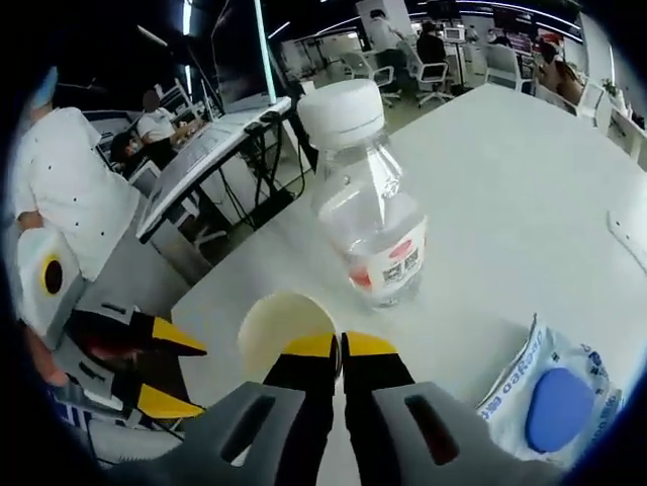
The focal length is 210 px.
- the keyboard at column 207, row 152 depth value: 20.9 cm
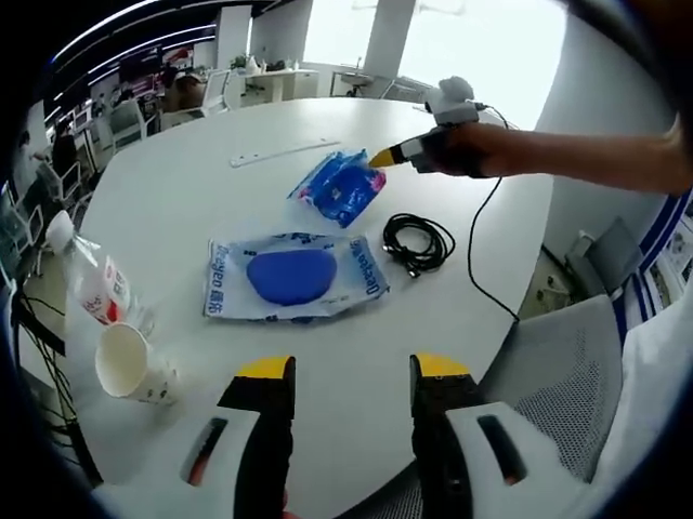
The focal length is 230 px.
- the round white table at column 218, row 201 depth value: 33.5 cm
